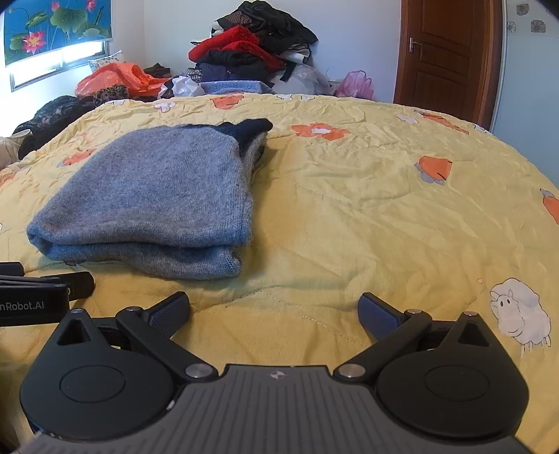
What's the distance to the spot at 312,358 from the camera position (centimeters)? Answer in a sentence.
Measured from the camera, the spot at 312,358 is 11.7 cm away.
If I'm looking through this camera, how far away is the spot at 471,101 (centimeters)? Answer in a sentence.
From the lens, the spot at 471,101 is about 166.4 cm away.
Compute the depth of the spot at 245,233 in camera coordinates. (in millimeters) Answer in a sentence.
The spot at 245,233 has a depth from the camera of 147 mm.
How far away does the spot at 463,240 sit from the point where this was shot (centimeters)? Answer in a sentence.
The range from the camera to the spot at 463,240 is 18.1 cm.
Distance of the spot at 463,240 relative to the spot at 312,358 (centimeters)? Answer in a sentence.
The distance of the spot at 312,358 from the spot at 463,240 is about 16.6 cm.
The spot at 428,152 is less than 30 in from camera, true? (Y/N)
Y
